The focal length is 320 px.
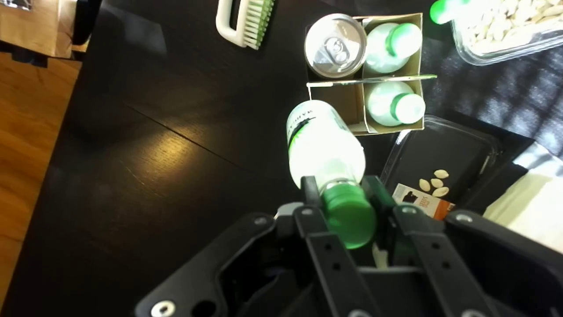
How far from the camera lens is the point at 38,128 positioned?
4.421ft

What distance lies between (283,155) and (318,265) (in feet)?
1.273

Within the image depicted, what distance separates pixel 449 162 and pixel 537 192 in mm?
102

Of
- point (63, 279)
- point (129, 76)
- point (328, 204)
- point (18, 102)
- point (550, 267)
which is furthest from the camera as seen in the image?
point (18, 102)

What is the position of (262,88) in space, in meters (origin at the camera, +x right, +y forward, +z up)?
(-0.031, 0.453, 0.102)

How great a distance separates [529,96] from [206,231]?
49.5 centimetres

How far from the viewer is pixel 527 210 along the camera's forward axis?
0.373m

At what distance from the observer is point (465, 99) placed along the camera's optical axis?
0.425m

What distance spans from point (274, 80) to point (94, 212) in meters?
0.374

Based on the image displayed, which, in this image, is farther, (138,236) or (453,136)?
(138,236)

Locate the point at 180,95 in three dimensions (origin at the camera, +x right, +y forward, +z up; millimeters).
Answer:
(-152, 471, 95)

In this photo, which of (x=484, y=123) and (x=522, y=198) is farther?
(x=484, y=123)

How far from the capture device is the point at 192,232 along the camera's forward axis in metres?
0.527

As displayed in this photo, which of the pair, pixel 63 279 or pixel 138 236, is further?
pixel 63 279

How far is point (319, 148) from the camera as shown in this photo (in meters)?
0.197

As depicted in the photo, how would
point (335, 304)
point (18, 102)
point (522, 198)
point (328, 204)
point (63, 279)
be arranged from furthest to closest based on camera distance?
1. point (18, 102)
2. point (63, 279)
3. point (522, 198)
4. point (328, 204)
5. point (335, 304)

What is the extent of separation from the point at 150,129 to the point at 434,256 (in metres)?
0.473

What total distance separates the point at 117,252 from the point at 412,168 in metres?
0.500

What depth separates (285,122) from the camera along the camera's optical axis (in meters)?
0.462

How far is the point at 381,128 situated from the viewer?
1.125ft

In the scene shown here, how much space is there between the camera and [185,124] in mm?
481

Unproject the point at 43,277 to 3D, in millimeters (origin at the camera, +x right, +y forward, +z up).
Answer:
(-438, 588, -213)

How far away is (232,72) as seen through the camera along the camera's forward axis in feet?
1.487
